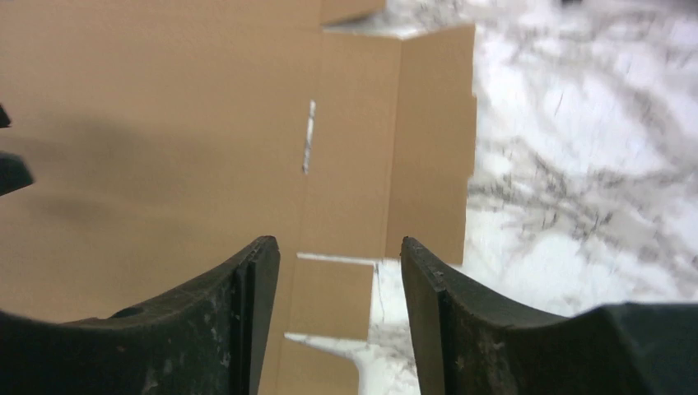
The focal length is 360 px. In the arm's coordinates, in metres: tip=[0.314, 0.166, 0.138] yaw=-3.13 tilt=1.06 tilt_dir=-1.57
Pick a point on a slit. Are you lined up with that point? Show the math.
Slit: pixel (311, 115)
Where the gripper would land if it went straight down: (342, 255)
Offset right in the image ~ -0.024 m
Offset up in the image ~ 0.108 m
Image right, in the arm's axes = (cos(yaw), sin(yaw)) = (cos(-3.13), sin(-3.13)) = (-1.000, -0.012)
Image up, in the arm's axes = (-sin(yaw), cos(yaw)) = (0.012, -1.000)
Move = offset right * image right + offset up * image up = -0.024 * (-1.000, -0.012) + 0.108 * (0.012, -1.000) = (0.025, -0.108) m
Goal = tip + move = (0.314, 0.166) + (0.025, -0.108) = (0.339, 0.058) m
Length of the move = sqrt(0.025**2 + (-0.108)**2) = 0.111 m
Lined up (within 0.02 m)? 0.111 >= 0.02, so no
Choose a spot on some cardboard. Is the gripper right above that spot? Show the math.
Cardboard: pixel (158, 90)
Where the gripper would land if it went straight down: (342, 255)
Offset right in the image ~ -0.146 m
Offset up in the image ~ 0.131 m
Image right, in the arm's axes = (cos(yaw), sin(yaw)) = (cos(-3.13), sin(-3.13)) = (-1.000, -0.012)
Image up, in the arm's axes = (-sin(yaw), cos(yaw)) = (0.012, -1.000)
Move = offset right * image right + offset up * image up = -0.146 * (-1.000, -0.012) + 0.131 * (0.012, -1.000) = (0.148, -0.129) m
Goal = tip + move = (0.314, 0.166) + (0.148, -0.129) = (0.462, 0.037) m
Length of the move = sqrt(0.148**2 + (-0.129)**2) = 0.196 m
Lined up (within 0.02 m)? 0.196 >= 0.02, so no
